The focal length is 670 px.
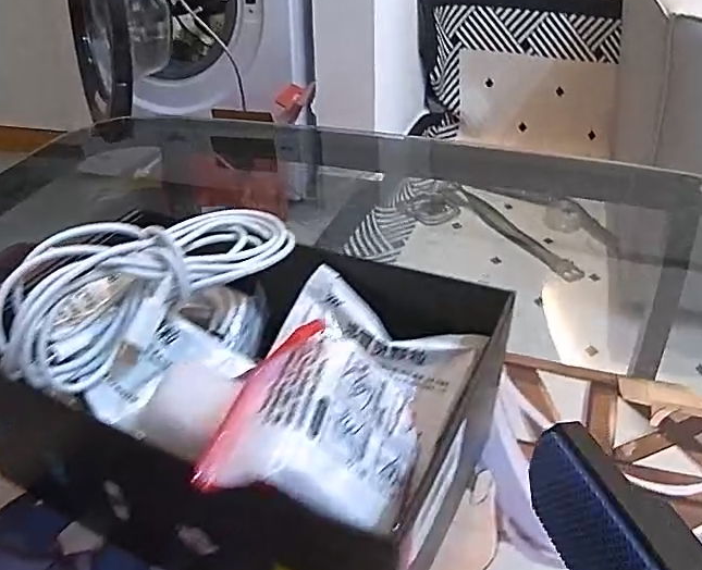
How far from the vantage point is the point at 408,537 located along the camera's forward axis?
6.24 inches

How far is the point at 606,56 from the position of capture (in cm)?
156.0

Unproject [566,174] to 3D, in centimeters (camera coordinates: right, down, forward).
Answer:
(18.1, -8.9, 53.2)

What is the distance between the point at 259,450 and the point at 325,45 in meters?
1.22

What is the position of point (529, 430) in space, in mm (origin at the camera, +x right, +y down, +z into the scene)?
(79, 63, 280)

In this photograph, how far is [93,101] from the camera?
4.287ft

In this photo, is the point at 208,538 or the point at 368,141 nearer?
the point at 208,538

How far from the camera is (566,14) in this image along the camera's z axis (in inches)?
60.52

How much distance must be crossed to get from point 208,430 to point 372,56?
117.8 centimetres

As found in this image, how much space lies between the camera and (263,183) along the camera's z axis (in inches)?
20.10

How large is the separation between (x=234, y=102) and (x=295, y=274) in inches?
44.27

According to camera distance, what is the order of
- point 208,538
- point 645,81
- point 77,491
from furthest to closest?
1. point 645,81
2. point 77,491
3. point 208,538

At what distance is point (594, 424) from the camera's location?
0.28 meters

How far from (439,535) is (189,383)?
0.330 feet

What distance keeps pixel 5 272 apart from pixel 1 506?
201 mm

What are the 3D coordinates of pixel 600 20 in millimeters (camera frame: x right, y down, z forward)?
(650, -651, 1516)

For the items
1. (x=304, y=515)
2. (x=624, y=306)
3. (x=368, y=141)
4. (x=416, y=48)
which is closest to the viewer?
(x=304, y=515)

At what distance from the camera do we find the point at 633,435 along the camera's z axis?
275 mm

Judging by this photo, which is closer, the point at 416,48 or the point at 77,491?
the point at 77,491

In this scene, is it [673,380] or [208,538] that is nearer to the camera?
[208,538]

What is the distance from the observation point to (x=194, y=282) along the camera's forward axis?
0.23 metres

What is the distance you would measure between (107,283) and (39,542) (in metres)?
0.11

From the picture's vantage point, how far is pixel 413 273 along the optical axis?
0.25 metres
